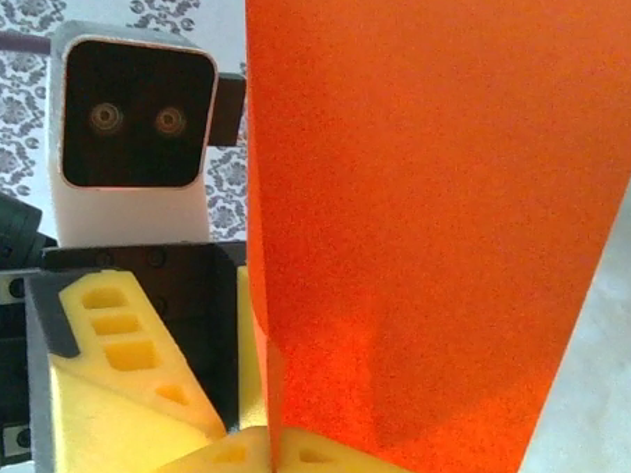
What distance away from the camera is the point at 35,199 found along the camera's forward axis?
0.62 metres

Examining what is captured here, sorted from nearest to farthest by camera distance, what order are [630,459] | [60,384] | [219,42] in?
[60,384] < [630,459] < [219,42]

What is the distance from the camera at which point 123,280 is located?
135mm

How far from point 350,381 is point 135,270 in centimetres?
8.0

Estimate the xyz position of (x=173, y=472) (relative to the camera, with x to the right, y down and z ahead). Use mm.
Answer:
(-19, 32, 72)

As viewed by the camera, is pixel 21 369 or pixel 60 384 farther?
pixel 21 369

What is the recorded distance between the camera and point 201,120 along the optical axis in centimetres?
16.5

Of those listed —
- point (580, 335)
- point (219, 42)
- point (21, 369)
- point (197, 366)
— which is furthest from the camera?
point (219, 42)

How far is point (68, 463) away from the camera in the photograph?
0.327ft

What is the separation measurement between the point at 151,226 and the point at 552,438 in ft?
0.63

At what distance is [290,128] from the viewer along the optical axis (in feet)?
0.35

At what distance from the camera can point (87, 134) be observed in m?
0.15

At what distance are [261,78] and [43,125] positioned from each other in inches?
22.81

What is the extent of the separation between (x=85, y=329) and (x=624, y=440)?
20.1 cm

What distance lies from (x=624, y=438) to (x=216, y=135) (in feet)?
0.61

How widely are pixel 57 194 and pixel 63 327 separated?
5.9 centimetres

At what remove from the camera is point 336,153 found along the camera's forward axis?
0.11m

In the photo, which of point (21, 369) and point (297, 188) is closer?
point (297, 188)

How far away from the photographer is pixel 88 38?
14.0 centimetres

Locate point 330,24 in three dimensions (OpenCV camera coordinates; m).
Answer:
(0.003, -0.042, 0.111)

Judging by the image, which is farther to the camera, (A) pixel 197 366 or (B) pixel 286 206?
(A) pixel 197 366

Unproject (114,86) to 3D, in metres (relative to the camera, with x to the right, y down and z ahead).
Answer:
(-0.056, -0.042, 0.148)

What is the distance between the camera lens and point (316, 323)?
0.11 m
